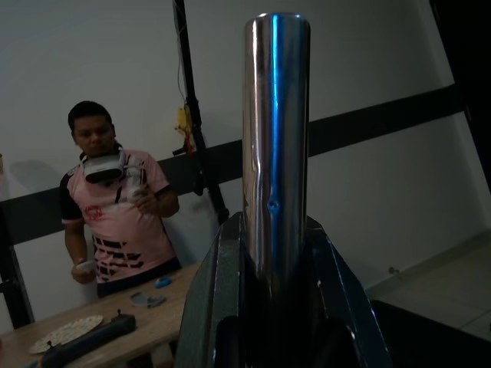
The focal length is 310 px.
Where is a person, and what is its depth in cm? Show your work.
Position in the image: (116, 221)
Edges: (60, 204), (171, 187)
Size in the image = sqrt((171 - 60)**2 + (204 - 187)**2) = 112 px
Physical size ~ 43.0 cm
Distance = focal length * physical size / size in the image = 310 * 43.0 / 112 = 119.0 cm
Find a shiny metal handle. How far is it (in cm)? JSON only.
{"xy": [275, 138], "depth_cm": 7.1}
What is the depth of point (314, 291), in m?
0.068
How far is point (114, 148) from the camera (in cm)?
120.5
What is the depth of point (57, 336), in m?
0.814
